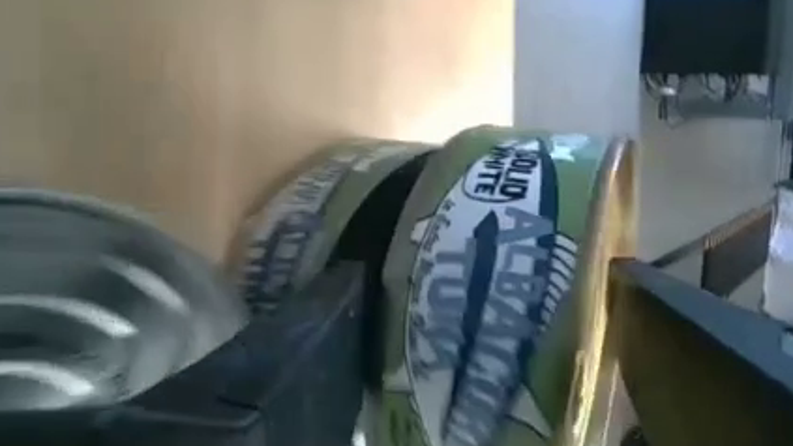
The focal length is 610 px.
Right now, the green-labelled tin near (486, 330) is 21 mm from the gripper tips.
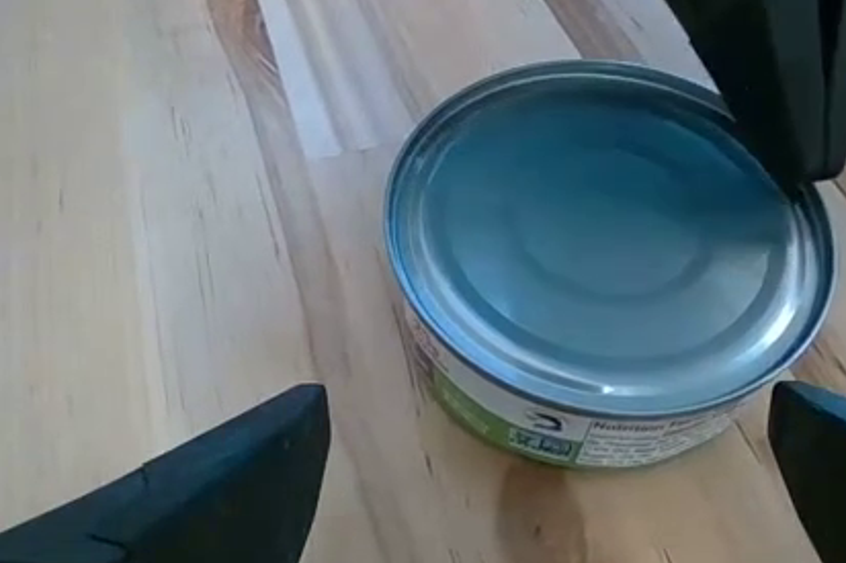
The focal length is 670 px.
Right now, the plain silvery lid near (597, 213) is 36 mm from the gripper tips.
